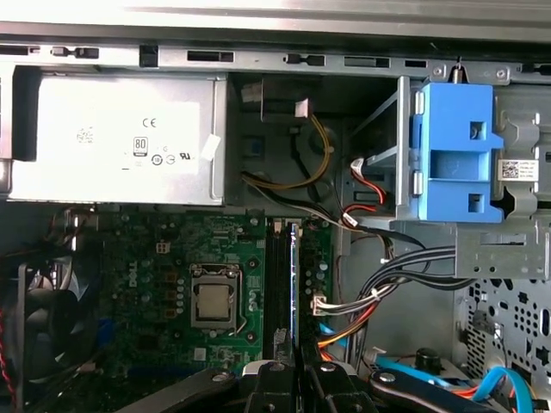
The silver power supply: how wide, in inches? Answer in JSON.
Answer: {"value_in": 3}
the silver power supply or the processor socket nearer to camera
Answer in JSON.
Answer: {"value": "silver power supply"}
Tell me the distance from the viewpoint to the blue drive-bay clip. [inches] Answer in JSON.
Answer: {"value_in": 8}
